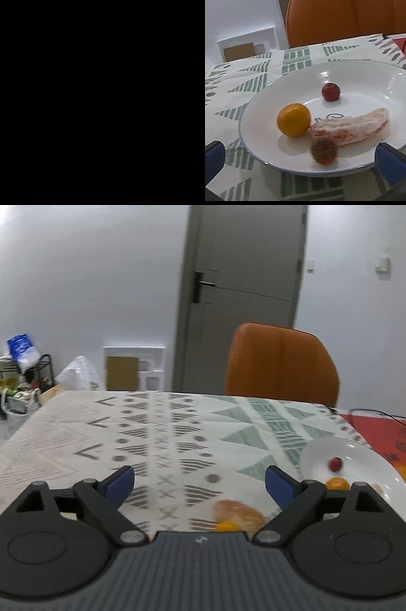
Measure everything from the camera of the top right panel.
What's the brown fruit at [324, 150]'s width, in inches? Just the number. 1.0
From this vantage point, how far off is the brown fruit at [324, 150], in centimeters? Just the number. 21.9
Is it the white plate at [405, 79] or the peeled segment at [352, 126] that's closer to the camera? peeled segment
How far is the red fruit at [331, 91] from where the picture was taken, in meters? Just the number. 0.313
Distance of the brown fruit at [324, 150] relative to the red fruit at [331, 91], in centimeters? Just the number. 10.9
